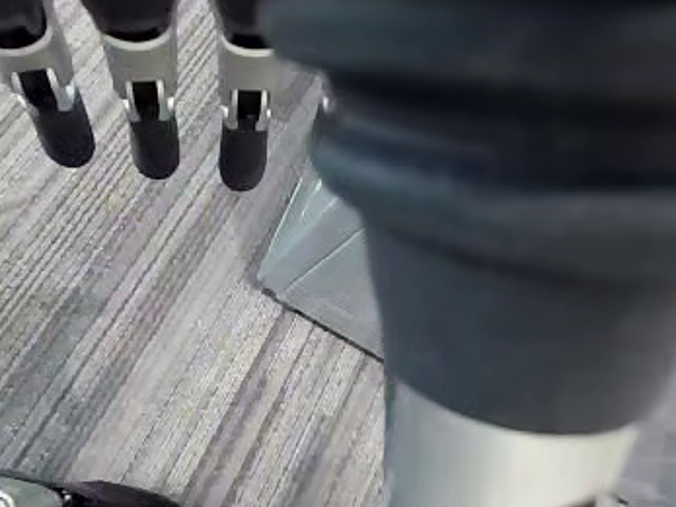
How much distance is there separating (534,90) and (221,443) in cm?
54.8

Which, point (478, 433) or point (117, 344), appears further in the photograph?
point (117, 344)

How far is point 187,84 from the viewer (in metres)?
0.650

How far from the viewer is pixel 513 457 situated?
0.228 feet

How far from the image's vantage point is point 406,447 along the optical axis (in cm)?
7.7

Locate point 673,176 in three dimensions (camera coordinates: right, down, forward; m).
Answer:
(0.026, -0.006, 0.052)

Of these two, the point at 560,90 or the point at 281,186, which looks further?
the point at 281,186

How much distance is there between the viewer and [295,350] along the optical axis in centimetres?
60.3

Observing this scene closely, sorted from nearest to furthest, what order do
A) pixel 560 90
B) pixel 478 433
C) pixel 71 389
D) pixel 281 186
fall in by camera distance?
pixel 560 90, pixel 478 433, pixel 71 389, pixel 281 186

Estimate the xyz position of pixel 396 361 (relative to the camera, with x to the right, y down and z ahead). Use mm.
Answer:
(7, 13, 72)

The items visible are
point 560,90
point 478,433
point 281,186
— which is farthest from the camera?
point 281,186

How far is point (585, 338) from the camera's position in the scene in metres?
0.060

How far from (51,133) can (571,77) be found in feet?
0.483

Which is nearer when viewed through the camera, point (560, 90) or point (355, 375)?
point (560, 90)

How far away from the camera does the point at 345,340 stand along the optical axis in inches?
24.82

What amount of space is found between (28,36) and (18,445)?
0.480 metres

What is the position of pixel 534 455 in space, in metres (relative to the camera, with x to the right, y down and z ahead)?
(0.021, 0.022, 0.069)

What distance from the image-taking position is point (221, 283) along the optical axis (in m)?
0.594

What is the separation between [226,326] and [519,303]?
21.41 inches

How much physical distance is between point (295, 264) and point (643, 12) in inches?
19.11

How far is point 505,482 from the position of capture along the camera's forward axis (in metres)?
0.072

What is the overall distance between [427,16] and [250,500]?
0.558 m

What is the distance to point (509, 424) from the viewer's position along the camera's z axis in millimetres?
67
